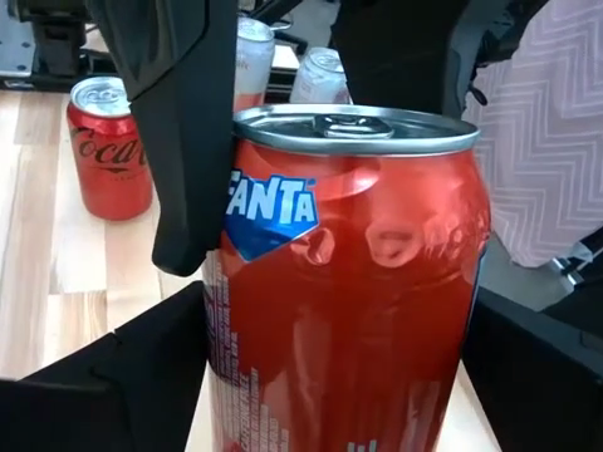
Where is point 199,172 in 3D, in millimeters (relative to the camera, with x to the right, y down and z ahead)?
(-19, -10, 74)

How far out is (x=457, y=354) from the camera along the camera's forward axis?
8.9cm

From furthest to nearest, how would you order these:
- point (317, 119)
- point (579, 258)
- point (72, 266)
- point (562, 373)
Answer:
point (579, 258), point (72, 266), point (317, 119), point (562, 373)

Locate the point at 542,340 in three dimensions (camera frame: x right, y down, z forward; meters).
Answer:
(0.043, 0.020, 0.072)

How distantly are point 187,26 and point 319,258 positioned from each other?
45mm

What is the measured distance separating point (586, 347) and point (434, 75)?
0.266 feet

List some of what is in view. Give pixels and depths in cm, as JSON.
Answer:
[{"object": "held red can", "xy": [348, 276], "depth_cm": 7.3}]

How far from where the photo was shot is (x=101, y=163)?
1.108 ft

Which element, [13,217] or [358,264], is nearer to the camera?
[358,264]

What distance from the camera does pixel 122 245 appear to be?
37.1 centimetres

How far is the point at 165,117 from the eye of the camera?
71mm

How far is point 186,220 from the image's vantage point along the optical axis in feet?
0.248

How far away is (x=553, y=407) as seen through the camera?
70 mm

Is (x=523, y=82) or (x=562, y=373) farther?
(x=523, y=82)

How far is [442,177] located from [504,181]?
2.321 m

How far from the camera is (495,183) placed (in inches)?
86.46

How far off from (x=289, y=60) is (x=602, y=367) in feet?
2.187

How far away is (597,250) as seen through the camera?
5.942 ft
